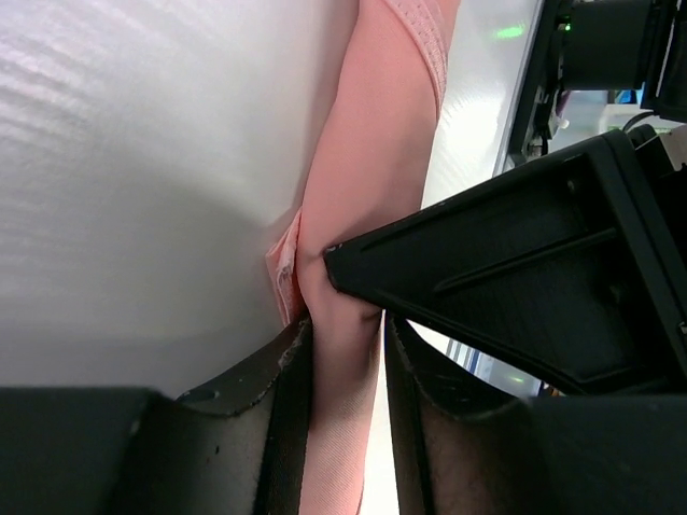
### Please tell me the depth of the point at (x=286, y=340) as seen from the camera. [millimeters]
109 millimeters

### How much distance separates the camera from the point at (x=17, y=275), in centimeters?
7.6 centimeters

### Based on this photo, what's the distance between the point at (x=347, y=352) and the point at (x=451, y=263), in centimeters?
4.4 centimeters

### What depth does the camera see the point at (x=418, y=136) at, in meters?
0.139 meters

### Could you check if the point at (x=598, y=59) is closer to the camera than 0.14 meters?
nope

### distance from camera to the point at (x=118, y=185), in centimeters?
8.8 centimeters

